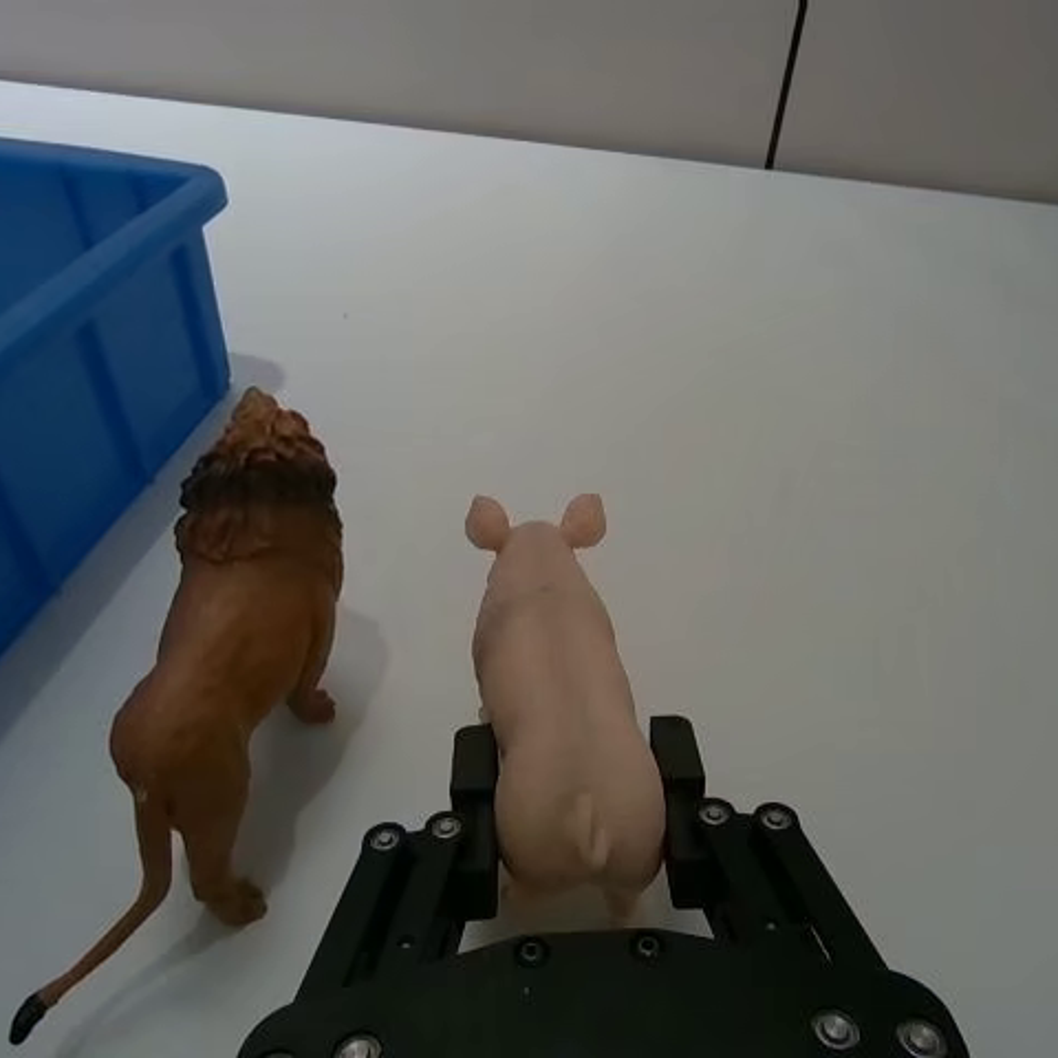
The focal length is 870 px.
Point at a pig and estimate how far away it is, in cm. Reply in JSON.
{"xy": [549, 664], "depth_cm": 16.4}
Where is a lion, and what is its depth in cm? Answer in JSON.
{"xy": [256, 640], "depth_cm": 16.4}
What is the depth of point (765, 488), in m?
0.28
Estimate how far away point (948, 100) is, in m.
0.46
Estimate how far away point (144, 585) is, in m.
0.23
